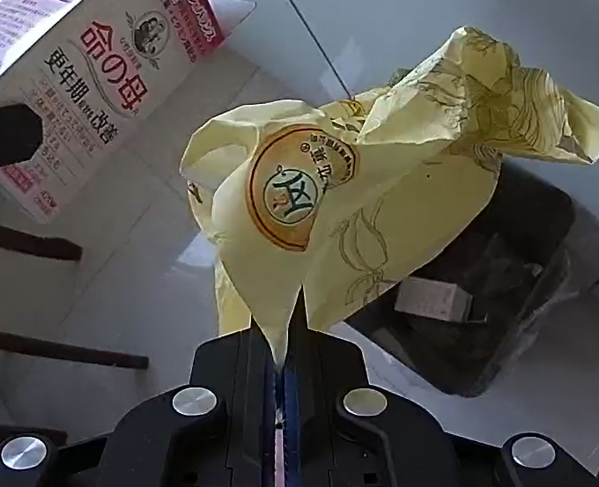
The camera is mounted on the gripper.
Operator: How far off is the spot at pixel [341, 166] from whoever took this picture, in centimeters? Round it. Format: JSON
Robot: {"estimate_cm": 11}
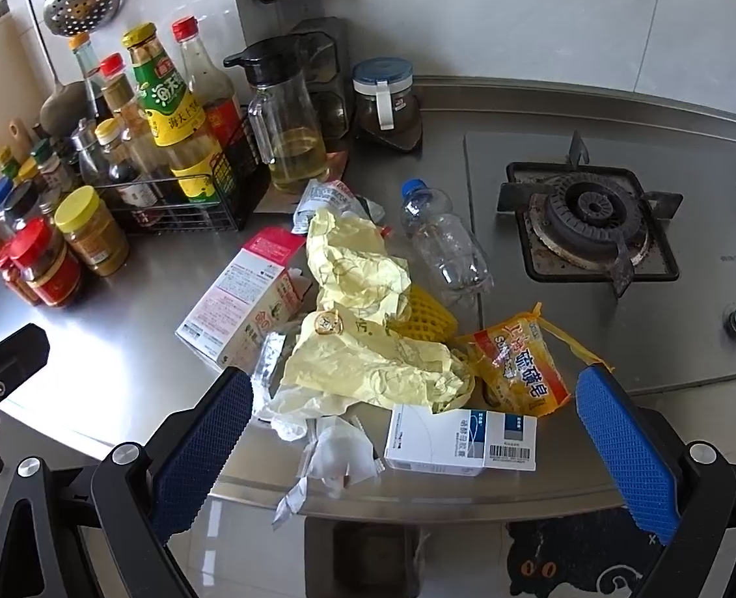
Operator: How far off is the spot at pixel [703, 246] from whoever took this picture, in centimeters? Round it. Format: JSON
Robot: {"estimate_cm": 37}
